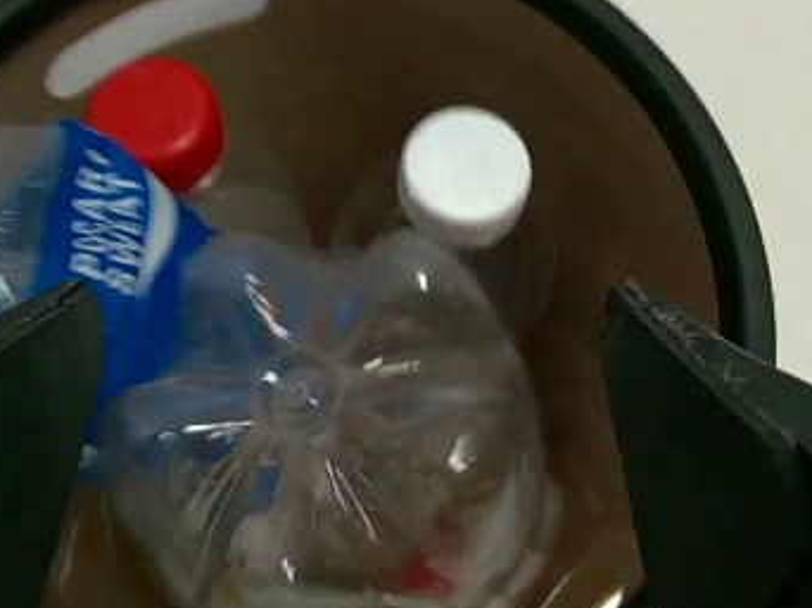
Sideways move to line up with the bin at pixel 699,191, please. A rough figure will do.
8 centimetres to the right, more or less.
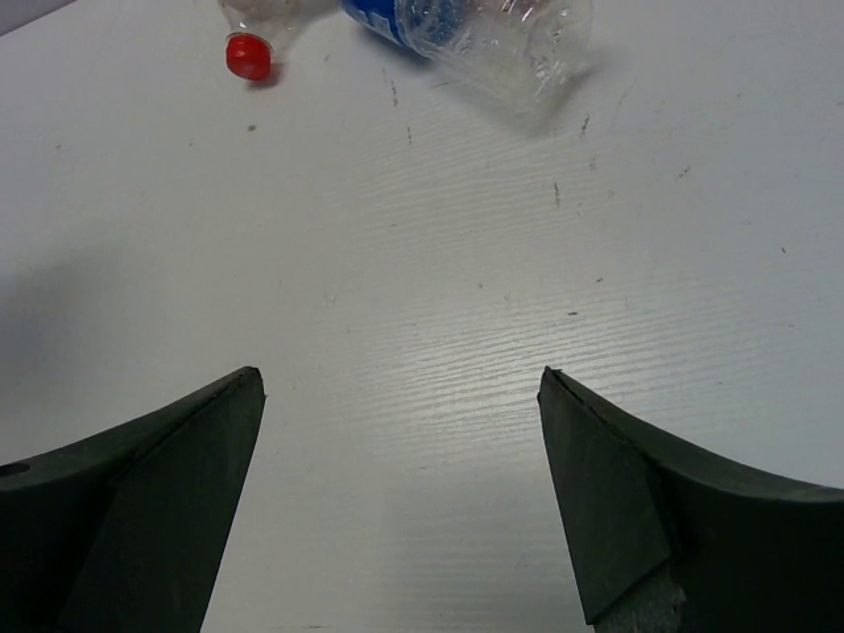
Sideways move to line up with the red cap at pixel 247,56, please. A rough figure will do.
12 centimetres to the left, more or less.
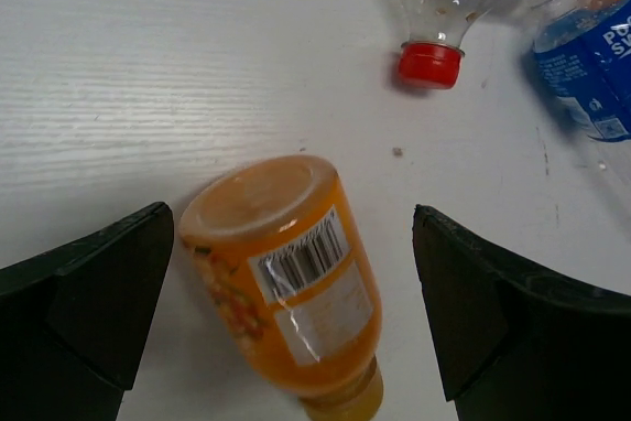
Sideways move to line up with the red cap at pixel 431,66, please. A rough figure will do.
7 centimetres to the right, more or less.
